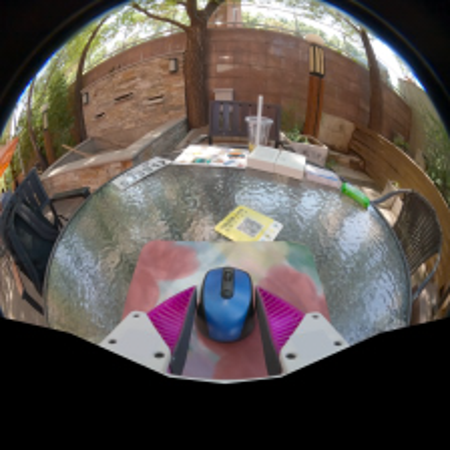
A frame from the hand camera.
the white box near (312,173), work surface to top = 0.7 in
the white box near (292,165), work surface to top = 1.0 in
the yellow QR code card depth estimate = 11.5 in
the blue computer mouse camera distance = 5.8 in
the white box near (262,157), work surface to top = 1.1 in
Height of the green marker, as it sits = 0.8 in
